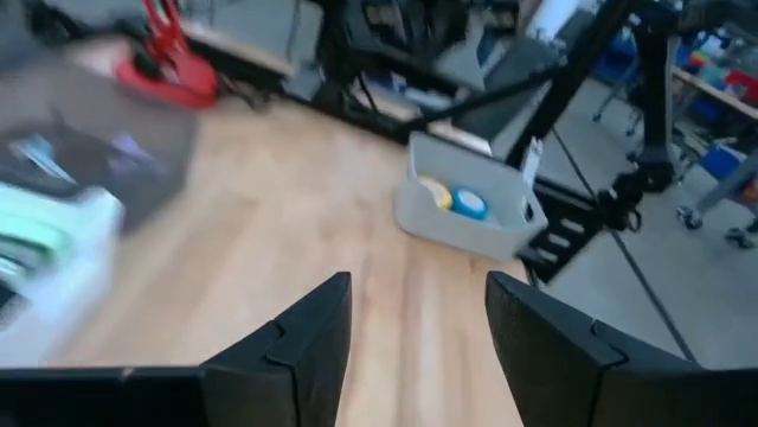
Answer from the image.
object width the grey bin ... 0.203 m
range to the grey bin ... 0.510 m
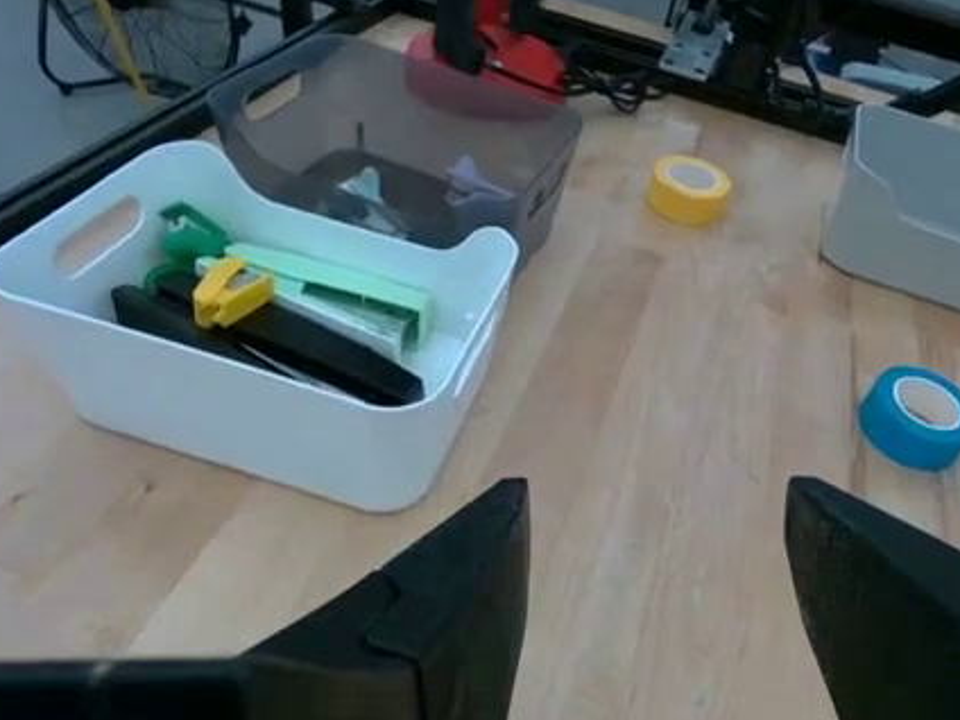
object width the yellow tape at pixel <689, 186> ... 0.056 m
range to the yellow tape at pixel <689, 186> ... 0.558 m
